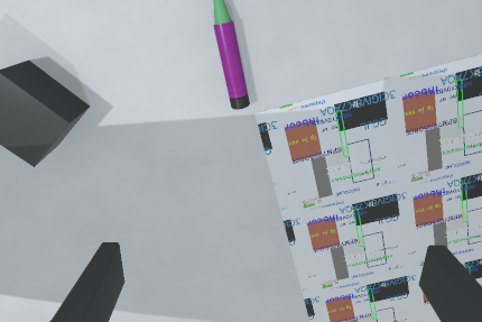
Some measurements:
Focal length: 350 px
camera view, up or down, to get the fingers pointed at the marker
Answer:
Up.
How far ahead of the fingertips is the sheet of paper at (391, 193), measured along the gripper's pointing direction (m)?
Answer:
0.195 meters.
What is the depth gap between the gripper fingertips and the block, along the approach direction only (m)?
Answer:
0.144 meters.
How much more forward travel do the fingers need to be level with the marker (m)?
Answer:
0.175 meters.
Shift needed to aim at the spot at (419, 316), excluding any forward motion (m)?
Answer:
0.185 meters to the right / 0.255 meters down.
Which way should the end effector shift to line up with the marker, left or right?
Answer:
Left.
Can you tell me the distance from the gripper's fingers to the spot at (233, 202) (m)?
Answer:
0.217 meters.
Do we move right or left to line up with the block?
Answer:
Left.
